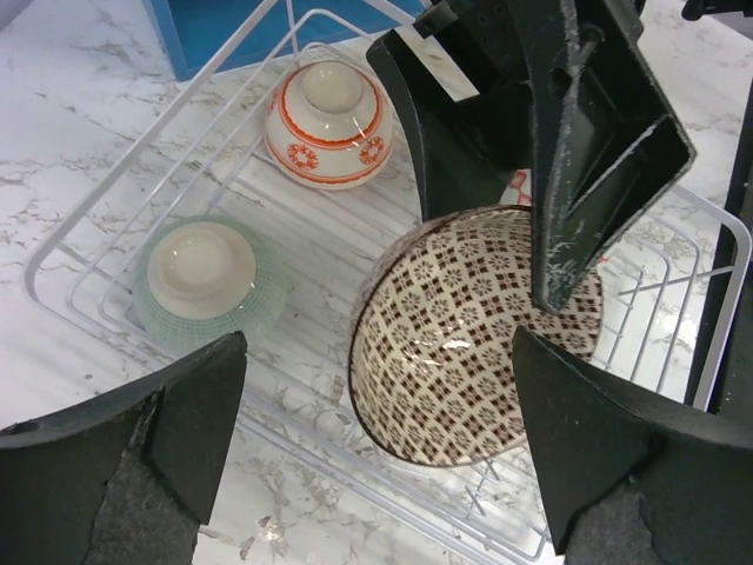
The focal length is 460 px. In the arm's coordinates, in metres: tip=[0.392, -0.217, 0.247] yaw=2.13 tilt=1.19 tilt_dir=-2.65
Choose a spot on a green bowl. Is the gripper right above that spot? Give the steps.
Green bowl: pixel (179, 334)
Spot straight below the gripper: (362, 363)
Error right in the picture: about -0.110 m
Error up in the picture: about 0.035 m
Picture right, in the arm's axes = (cos(yaw), sin(yaw)) = (cos(2.13), sin(2.13)) = (-0.531, 0.848)
Picture up, in the arm's axes = (-sin(yaw), cos(yaw)) = (-0.848, -0.531)
Move = error right * picture right + error up * picture up = -0.110 * (-0.531, 0.848) + 0.035 * (-0.848, -0.531) = (0.029, -0.112) m
Goal = tip + move = (0.392, -0.217) + (0.029, -0.112) = (0.421, -0.329) m
Length of the move = sqrt(0.029^2 + (-0.112)^2) = 0.116 m
Lined up (within 0.02 m)? 0.116 >= 0.02, so no
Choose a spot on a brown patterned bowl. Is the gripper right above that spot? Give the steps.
Brown patterned bowl: pixel (442, 303)
Spot straight below the gripper: (362, 363)
Error right in the picture: about 0.036 m
Error up in the picture: about 0.028 m
Picture right, in the arm's axes = (cos(yaw), sin(yaw)) = (cos(2.13), sin(2.13)) = (-0.531, 0.848)
Picture up, in the arm's axes = (-sin(yaw), cos(yaw)) = (-0.848, -0.531)
Move = error right * picture right + error up * picture up = 0.036 * (-0.531, 0.848) + 0.028 * (-0.848, -0.531) = (-0.043, 0.016) m
Goal = tip + move = (0.392, -0.217) + (-0.043, 0.016) = (0.349, -0.201) m
Length of the move = sqrt((-0.043)^2 + 0.016^2) = 0.046 m
Lined up (within 0.02 m)? 0.046 >= 0.02, so no
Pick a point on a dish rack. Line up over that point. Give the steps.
Dish rack: pixel (200, 161)
Spot straight below the gripper: (362, 363)
Error right in the picture: about -0.125 m
Error up in the picture: about 0.198 m
Picture right, in the arm's axes = (cos(yaw), sin(yaw)) = (cos(2.13), sin(2.13)) = (-0.531, 0.848)
Picture up, in the arm's axes = (-sin(yaw), cos(yaw)) = (-0.848, -0.531)
Move = error right * picture right + error up * picture up = -0.125 * (-0.531, 0.848) + 0.198 * (-0.848, -0.531) = (-0.102, -0.211) m
Goal = tip + move = (0.392, -0.217) + (-0.102, -0.211) = (0.290, -0.428) m
Length of the move = sqrt((-0.102)^2 + (-0.211)^2) = 0.234 m
Lined up to begin with (within 0.02 m)? 0.234 >= 0.02, so no
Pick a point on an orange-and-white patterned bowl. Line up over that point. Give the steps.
Orange-and-white patterned bowl: pixel (327, 130)
Spot straight below the gripper: (362, 363)
Error right in the picture: about -0.017 m
Error up in the picture: about 0.191 m
Picture right, in the arm's axes = (cos(yaw), sin(yaw)) = (cos(2.13), sin(2.13)) = (-0.531, 0.848)
Picture up, in the arm's axes = (-sin(yaw), cos(yaw)) = (-0.848, -0.531)
Move = error right * picture right + error up * picture up = -0.017 * (-0.531, 0.848) + 0.191 * (-0.848, -0.531) = (-0.153, -0.116) m
Goal = tip + move = (0.392, -0.217) + (-0.153, -0.116) = (0.239, -0.333) m
Length of the move = sqrt((-0.153)^2 + (-0.116)^2) = 0.192 m
Lined up to begin with (within 0.02 m)? 0.192 >= 0.02, so no
